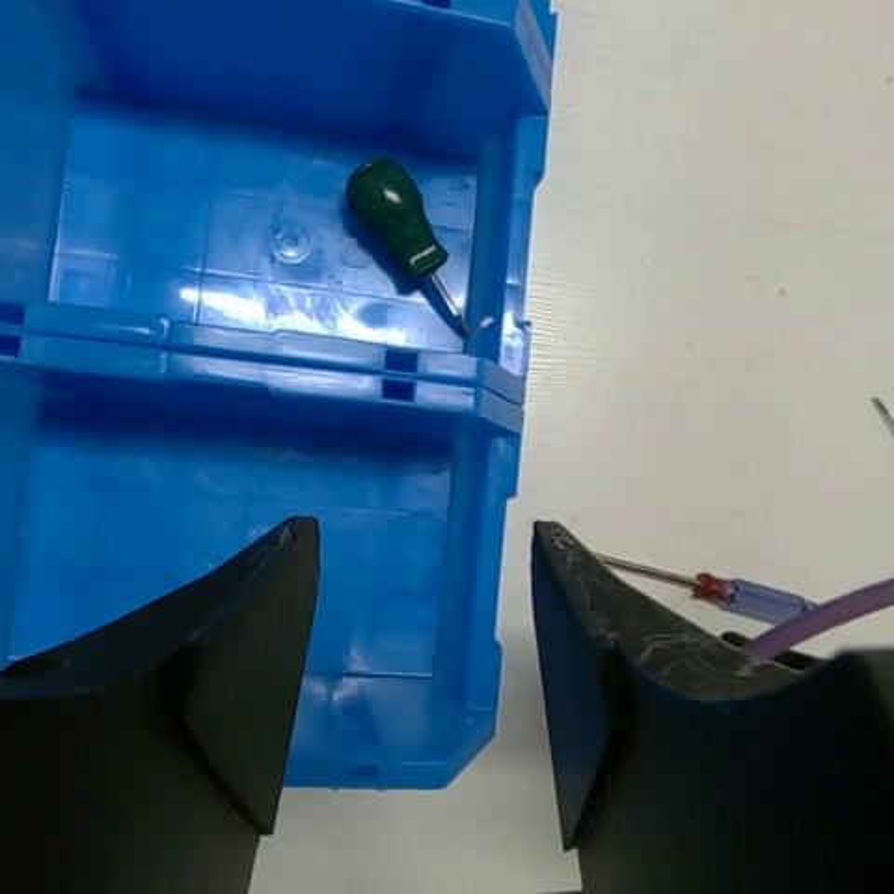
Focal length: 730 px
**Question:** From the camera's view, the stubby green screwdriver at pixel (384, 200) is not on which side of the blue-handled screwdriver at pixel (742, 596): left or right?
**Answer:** right

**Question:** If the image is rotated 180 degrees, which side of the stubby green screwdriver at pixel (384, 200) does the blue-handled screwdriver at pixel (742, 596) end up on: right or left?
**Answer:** left

